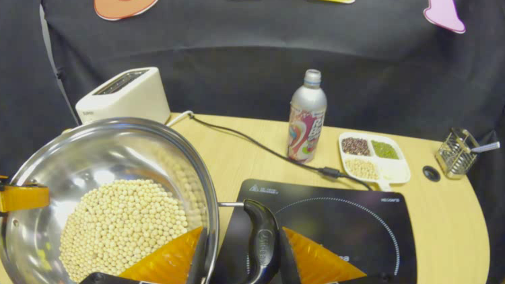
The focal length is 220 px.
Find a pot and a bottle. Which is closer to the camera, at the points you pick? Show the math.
Pot: pixel (89, 169), depth ~ 20.9 cm
Bottle: pixel (307, 116), depth ~ 36.5 cm
Compare the depths: 20.9 < 36.5
Closer to the camera: pot
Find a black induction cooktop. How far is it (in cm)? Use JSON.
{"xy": [345, 224], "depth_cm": 25.5}
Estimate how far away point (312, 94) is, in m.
0.35
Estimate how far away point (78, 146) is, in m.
0.20
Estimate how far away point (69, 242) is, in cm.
15.5
